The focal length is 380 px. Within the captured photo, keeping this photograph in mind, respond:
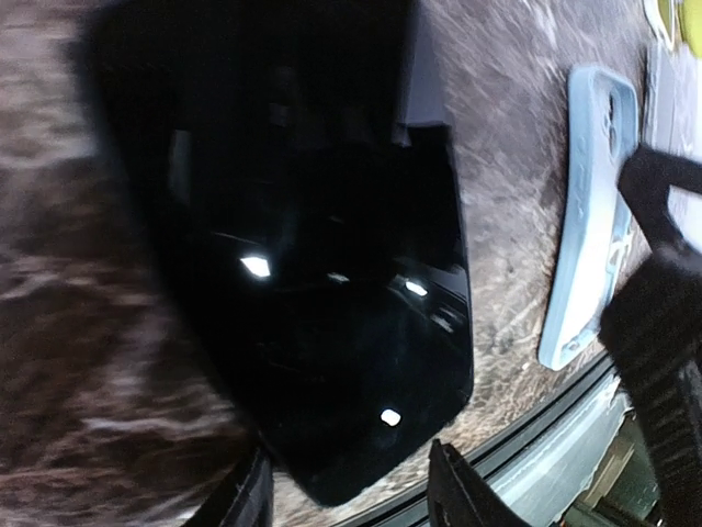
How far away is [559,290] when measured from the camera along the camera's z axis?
15.5 cm

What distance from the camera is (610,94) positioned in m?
0.15

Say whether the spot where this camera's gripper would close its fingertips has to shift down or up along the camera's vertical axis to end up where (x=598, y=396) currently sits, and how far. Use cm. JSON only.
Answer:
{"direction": "down", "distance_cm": 7.9}

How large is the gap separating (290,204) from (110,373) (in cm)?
5.2

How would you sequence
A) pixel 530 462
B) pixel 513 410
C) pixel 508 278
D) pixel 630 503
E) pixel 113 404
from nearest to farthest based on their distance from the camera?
1. pixel 113 404
2. pixel 508 278
3. pixel 513 410
4. pixel 530 462
5. pixel 630 503

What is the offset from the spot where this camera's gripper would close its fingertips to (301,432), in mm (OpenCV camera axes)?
(-14, -8, 4)

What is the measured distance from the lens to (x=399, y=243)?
0.10 meters

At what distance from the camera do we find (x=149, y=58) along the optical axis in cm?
5.3

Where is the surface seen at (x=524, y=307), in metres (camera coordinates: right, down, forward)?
(0.079, 0.019, 0.150)

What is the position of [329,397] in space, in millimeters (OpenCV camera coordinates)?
(-3, 36, 98)

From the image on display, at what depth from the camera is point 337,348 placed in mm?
94

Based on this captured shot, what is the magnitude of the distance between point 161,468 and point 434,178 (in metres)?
0.10

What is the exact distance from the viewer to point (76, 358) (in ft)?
0.20

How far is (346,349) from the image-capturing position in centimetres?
9.6

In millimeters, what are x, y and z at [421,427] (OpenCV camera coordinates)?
(30, 60, 128)

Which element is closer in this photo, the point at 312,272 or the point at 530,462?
the point at 312,272

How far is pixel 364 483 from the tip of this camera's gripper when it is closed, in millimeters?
40

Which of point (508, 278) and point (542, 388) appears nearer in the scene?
point (508, 278)

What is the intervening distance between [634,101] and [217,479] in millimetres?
249

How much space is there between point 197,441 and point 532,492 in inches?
13.67

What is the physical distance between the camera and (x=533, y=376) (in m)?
0.18

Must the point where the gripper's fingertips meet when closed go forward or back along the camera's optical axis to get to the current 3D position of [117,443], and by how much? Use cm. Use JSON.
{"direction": "back", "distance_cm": 2.3}

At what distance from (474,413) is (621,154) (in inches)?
6.44

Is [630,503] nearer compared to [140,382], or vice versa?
[140,382]

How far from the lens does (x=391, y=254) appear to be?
94mm

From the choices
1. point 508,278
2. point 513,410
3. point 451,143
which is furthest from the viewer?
point 513,410
